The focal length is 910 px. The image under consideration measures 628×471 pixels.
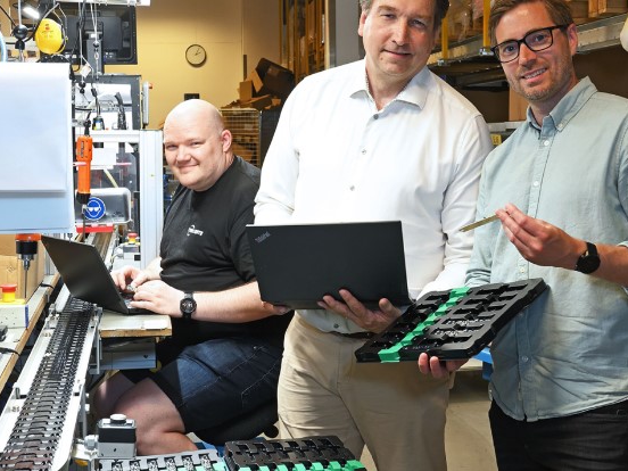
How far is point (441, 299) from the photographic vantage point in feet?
6.50

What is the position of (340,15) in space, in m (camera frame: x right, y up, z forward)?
(0.20, 1.68, 6.95)

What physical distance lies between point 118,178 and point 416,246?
3.15 metres

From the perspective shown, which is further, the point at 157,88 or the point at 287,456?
the point at 157,88

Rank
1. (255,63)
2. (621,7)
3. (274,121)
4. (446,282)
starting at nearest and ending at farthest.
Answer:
(446,282)
(621,7)
(274,121)
(255,63)

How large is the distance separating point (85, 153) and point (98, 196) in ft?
2.44

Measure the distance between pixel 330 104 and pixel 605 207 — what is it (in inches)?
34.1

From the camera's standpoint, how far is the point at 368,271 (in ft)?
6.66

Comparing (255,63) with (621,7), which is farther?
(255,63)

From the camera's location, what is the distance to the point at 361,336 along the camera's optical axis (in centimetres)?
229

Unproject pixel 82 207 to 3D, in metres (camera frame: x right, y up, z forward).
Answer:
(-0.81, 0.10, 3.21)

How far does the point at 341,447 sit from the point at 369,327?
1.33 feet

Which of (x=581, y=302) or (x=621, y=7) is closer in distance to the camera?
(x=581, y=302)

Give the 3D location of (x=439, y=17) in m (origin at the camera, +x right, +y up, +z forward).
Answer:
(0.32, 0.55, 2.28)

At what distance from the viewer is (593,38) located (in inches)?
144

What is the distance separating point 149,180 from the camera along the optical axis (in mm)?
4974

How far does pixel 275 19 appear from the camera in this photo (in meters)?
12.0

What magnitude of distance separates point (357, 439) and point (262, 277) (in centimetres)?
58

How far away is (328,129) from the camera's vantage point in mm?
2369

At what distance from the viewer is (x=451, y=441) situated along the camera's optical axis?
4.56 metres

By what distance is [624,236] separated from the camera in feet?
5.82

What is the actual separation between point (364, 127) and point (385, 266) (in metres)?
0.46

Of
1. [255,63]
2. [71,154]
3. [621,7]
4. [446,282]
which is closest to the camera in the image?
[71,154]
